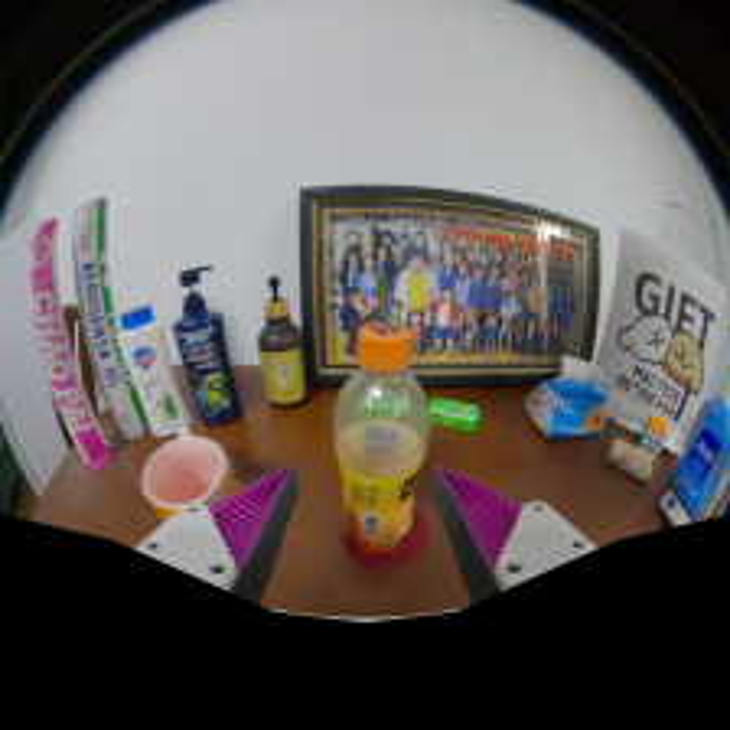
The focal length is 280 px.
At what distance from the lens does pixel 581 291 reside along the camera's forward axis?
1.513 ft

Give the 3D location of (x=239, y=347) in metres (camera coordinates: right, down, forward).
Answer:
(-0.279, -0.036, 0.581)

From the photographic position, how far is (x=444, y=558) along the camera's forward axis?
0.22 m

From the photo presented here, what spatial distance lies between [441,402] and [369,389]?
0.29m

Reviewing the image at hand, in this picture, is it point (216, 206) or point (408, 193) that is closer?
point (408, 193)

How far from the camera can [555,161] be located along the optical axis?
392 millimetres

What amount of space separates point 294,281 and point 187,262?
10.19 inches

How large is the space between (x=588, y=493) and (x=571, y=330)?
366mm

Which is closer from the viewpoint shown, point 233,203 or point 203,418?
point 203,418

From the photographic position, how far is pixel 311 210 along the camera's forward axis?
0.41 meters

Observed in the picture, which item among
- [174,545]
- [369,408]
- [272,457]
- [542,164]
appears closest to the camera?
[174,545]

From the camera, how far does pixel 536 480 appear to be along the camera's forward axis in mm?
296

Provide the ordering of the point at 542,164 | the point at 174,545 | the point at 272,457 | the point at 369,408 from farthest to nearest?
1. the point at 542,164
2. the point at 272,457
3. the point at 369,408
4. the point at 174,545

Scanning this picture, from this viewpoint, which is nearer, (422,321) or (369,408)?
(369,408)

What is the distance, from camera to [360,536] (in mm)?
220

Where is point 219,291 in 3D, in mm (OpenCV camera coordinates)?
(-308, -151, 528)

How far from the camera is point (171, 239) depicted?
0.47m

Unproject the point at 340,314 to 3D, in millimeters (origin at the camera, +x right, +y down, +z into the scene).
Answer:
(-45, -84, 484)

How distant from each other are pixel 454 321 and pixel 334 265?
230mm

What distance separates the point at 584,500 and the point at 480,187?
554mm

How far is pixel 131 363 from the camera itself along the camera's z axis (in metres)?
0.31

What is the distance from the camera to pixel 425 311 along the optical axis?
479 mm

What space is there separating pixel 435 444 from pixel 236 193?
1.884 ft
